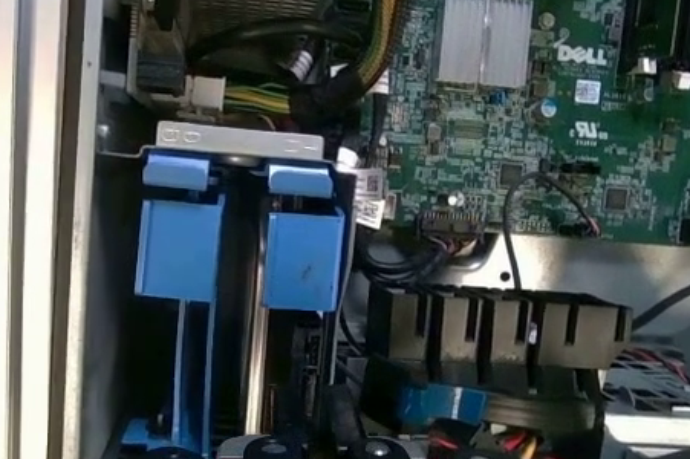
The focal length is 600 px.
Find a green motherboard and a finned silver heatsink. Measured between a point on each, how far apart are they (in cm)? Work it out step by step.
Green motherboard: at (657, 152), depth ≈ 31.1 cm
Finned silver heatsink: at (484, 32), depth ≈ 29.1 cm
Offset across the image ≈ 11.2 cm
Depth offset = 31.1 - 29.1 = 2.0 cm
Total distance = √(offset across the image² + depth offset²) = √(11.2² + 2.0²) = 11.4 cm
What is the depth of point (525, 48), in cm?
29.1
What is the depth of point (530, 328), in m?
0.238
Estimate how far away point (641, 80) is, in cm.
30.7
